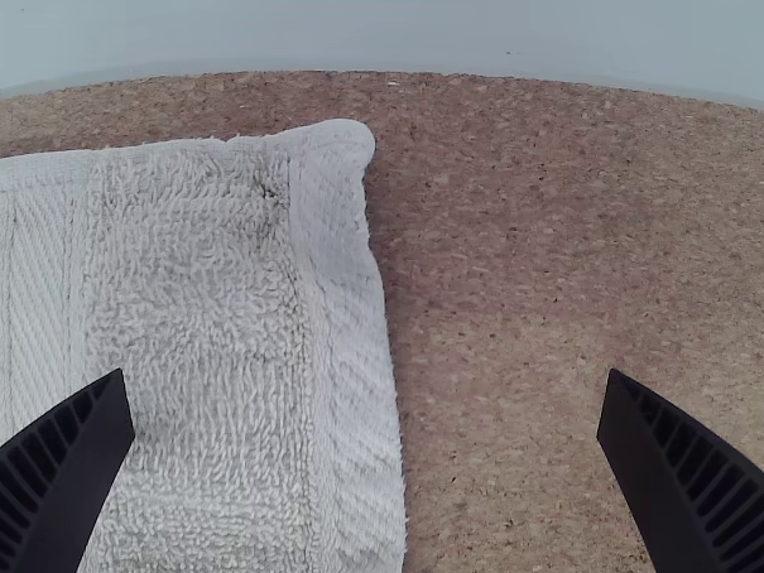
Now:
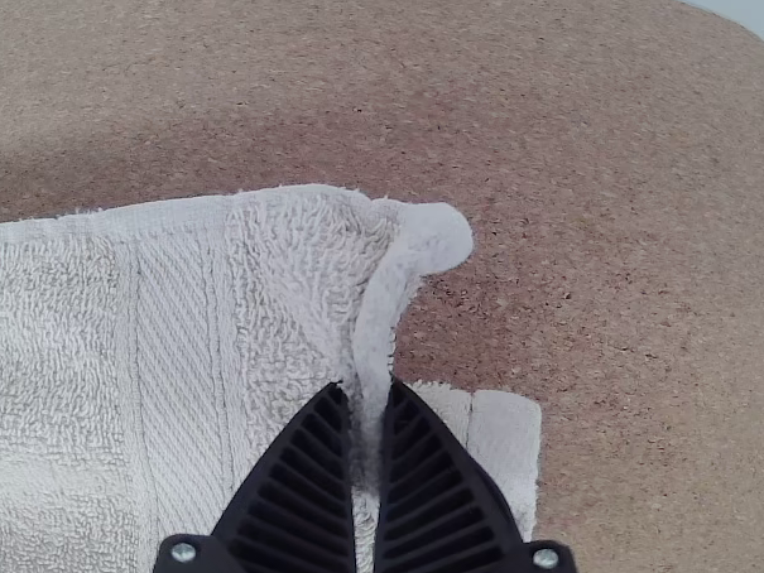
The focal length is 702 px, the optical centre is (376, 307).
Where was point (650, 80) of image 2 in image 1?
[674, 256]
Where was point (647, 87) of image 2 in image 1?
[669, 271]
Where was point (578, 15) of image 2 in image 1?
[567, 171]
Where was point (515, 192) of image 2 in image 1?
[495, 485]
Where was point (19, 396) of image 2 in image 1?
out of view
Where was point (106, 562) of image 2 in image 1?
out of view
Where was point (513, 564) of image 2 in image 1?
on the gripper
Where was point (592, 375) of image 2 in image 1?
out of view
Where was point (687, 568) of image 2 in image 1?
out of view
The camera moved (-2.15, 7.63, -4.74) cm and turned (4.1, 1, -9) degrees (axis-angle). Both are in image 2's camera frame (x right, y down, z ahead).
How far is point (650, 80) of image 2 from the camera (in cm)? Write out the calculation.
Match in image 1: (674, 256)
Lens distortion: too large to triangulate
Estimated depth ≈ 18.2 cm
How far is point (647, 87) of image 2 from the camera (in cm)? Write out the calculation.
Match in image 1: (669, 271)
Lens distortion: too large to triangulate
Estimated depth ≈ 18.1 cm
